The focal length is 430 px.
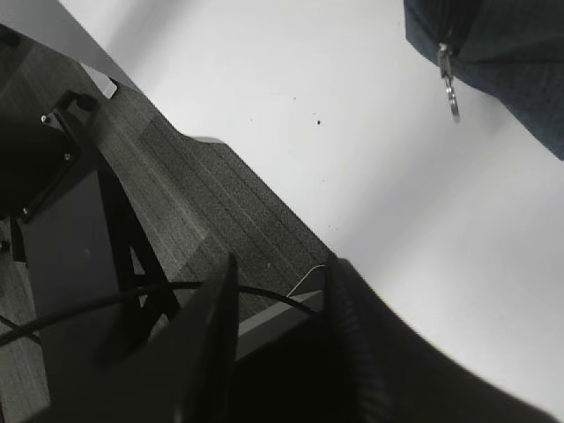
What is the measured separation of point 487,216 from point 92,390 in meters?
0.248

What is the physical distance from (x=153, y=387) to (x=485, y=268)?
0.772 feet

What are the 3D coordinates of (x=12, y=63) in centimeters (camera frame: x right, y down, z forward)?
(-155.7, -75.4, 250.1)

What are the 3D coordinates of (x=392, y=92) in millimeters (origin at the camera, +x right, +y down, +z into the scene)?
(77, -73, 310)

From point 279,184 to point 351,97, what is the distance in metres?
0.086

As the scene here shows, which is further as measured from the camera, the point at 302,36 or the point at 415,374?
the point at 302,36

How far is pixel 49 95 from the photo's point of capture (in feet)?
7.201

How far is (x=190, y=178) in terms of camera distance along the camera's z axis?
1.508m

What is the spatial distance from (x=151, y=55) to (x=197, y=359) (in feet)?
1.476

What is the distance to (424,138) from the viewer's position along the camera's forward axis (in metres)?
0.290

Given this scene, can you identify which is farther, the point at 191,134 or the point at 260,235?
the point at 260,235

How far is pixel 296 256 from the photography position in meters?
1.216

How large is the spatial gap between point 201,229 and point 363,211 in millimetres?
1182

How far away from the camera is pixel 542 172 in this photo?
25.0cm

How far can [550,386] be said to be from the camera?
0.227 metres

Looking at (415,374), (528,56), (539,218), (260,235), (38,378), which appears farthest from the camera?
(38,378)

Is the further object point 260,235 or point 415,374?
point 260,235

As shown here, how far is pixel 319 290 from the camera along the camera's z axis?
1102mm

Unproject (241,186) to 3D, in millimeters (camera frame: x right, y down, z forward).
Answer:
(-134, -28, 1375)

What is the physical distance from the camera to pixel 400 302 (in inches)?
10.85

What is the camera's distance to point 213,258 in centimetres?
137.7

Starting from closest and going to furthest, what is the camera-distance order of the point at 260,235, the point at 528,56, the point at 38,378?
the point at 528,56 < the point at 260,235 < the point at 38,378

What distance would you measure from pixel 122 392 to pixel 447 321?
0.235 metres
